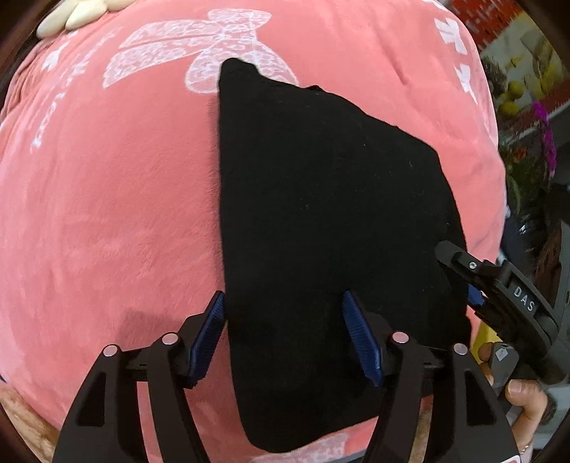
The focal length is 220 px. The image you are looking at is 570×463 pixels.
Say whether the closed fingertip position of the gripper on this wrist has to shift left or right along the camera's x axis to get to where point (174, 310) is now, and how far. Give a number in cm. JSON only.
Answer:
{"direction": "left", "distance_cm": 6.3}

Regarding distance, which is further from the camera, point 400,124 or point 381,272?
point 400,124

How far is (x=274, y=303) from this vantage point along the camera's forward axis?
0.116 metres

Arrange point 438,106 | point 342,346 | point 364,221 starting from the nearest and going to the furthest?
1. point 342,346
2. point 364,221
3. point 438,106

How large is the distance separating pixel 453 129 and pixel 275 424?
0.443m

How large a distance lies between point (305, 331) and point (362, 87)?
281 mm

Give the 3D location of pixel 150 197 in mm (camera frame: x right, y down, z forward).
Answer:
(-84, -26, 115)

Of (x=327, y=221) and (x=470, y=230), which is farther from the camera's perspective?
(x=470, y=230)

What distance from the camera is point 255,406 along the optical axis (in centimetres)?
10.1

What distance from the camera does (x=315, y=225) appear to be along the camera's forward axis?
0.424ft

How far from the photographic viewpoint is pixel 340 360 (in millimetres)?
115

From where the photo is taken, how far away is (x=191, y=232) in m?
0.119

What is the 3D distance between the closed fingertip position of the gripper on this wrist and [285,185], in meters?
0.068

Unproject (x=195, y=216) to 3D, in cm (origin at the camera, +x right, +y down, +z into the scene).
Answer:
(-5.3, -1.4, 12.1)

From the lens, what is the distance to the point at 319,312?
119 mm

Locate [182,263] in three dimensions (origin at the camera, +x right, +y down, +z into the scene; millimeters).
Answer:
(-59, 14, 115)

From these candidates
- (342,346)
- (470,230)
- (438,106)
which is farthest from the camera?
(438,106)

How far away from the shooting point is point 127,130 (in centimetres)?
11.8

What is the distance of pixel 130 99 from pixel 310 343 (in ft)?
0.754

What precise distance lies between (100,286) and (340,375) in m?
0.159

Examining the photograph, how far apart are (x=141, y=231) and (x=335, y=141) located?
14.2 centimetres

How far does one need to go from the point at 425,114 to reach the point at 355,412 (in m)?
0.406

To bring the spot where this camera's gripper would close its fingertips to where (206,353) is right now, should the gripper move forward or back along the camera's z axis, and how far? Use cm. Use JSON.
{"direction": "back", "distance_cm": 5.4}

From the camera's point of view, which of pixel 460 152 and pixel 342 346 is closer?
pixel 342 346

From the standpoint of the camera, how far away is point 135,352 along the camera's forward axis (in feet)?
0.212

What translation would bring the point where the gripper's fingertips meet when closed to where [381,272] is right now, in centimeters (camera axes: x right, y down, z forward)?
(6.3, -1.3, 0.4)

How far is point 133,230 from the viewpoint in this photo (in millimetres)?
110
